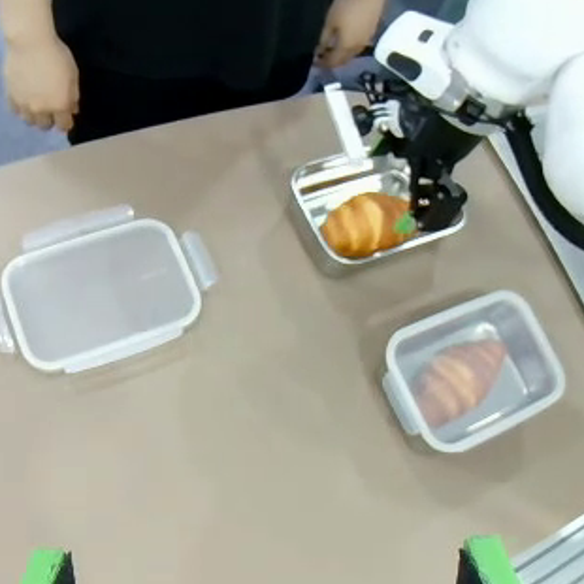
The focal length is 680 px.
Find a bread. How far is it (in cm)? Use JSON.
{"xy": [362, 228], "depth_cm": 71.1}
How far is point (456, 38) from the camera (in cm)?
49.1
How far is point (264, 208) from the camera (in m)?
0.74
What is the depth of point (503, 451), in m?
0.71
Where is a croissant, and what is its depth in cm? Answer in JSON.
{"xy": [458, 379], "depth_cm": 67.7}
